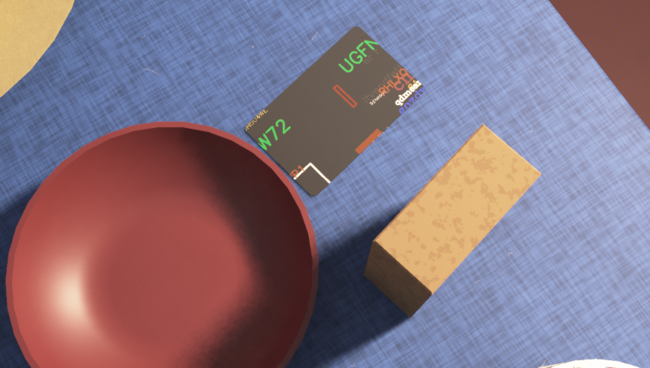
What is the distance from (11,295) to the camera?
40.7 centimetres

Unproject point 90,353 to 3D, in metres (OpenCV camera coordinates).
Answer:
(-0.114, 0.083, 0.421)

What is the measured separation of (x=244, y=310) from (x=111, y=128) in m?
0.122

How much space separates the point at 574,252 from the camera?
444mm

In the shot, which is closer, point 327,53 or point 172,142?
point 172,142

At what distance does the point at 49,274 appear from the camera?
0.425 m

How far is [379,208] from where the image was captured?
1.476ft

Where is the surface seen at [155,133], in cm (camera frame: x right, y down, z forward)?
(-8.5, -2.5, 43.0)

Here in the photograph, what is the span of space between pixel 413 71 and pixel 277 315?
0.152 meters

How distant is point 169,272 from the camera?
0.438 m

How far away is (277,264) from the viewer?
0.430 m

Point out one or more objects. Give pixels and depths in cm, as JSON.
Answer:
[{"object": "bowl", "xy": [163, 256], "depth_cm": 44.0}, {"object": "card", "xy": [335, 110], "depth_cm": 46.3}]

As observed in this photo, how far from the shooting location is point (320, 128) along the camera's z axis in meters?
0.460

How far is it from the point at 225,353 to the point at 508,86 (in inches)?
8.11

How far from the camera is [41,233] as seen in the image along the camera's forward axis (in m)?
0.423

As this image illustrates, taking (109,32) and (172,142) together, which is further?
(109,32)

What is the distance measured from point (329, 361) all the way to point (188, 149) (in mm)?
128
